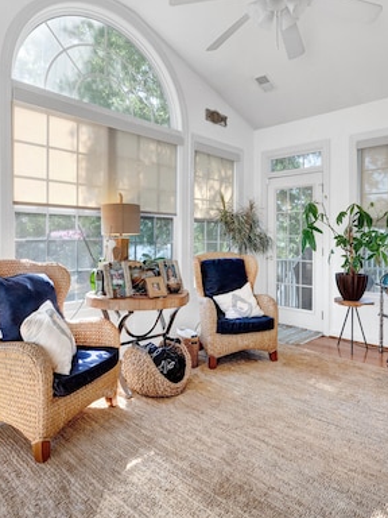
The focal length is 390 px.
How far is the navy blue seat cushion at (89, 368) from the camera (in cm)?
225.6
